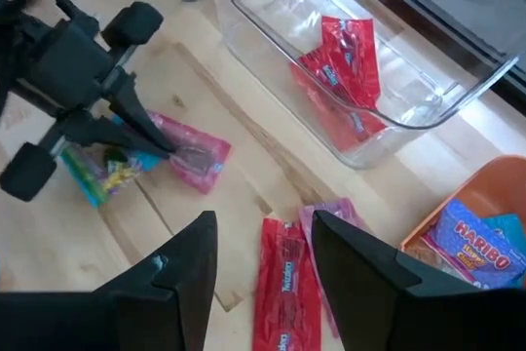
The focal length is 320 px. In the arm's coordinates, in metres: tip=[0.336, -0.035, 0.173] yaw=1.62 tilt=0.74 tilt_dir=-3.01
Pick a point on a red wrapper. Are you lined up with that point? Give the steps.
Red wrapper: at (286, 328)
Where the gripper would land if lowered straight down: (270, 271)
Offset right in the image ≈ 0.012 m
Offset up in the image ≈ -0.044 m
Image right, in the arm's axes = (cos(yaw), sin(yaw)) = (cos(1.62), sin(1.62)) = (-0.049, 0.999)
Image up, in the arm's axes = (-sin(yaw), cos(yaw)) = (-0.999, -0.049)
Move = offset right · image right + offset up · image up = 0.012 · (-0.049, 0.999) + (-0.044) · (-0.999, -0.049) = (0.043, 0.014) m
Target = tip + move = (0.336, -0.035) + (0.043, 0.014) = (0.379, -0.021) m
Length of the move = √(0.043² + 0.014²) = 0.045 m
Lined up (within 0.02 m)? 0.045 ≥ 0.02, so no
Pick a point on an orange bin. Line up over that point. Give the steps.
Orange bin: at (494, 194)
Where the gripper would land if lowered straight down: (270, 271)
Offset right in the image ≈ 0.201 m
Offset up in the image ≈ 0.065 m
Image right, in the arm's axes = (cos(yaw), sin(yaw)) = (cos(1.62), sin(1.62)) = (-0.049, 0.999)
Image up, in the arm's axes = (-sin(yaw), cos(yaw)) = (-0.999, -0.049)
Move = offset right · image right + offset up · image up = 0.201 · (-0.049, 0.999) + 0.065 · (-0.999, -0.049) = (-0.075, 0.198) m
Target = tip + move = (0.336, -0.035) + (-0.075, 0.198) = (0.261, 0.163) m
Length of the move = √((-0.075)² + 0.198²) = 0.212 m
Lined up before the move (within 0.02 m)? 0.212 ≥ 0.02, so no
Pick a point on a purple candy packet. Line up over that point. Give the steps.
Purple candy packet: at (479, 253)
Where the gripper would land if lowered straight down: (270, 271)
Offset right in the image ≈ 0.166 m
Offset up in the image ≈ 0.013 m
Image right, in the arm's axes = (cos(yaw), sin(yaw)) = (cos(1.62), sin(1.62)) = (-0.049, 0.999)
Image up, in the arm's axes = (-sin(yaw), cos(yaw)) = (-0.999, -0.049)
Move = offset right · image right + offset up · image up = 0.166 · (-0.049, 0.999) + 0.013 · (-0.999, -0.049) = (-0.021, 0.165) m
Target = tip + move = (0.336, -0.035) + (-0.021, 0.165) = (0.315, 0.130) m
Length of the move = √((-0.021)² + 0.165²) = 0.166 m
Lined up before the move (within 0.02 m)? 0.166 ≥ 0.02, so no
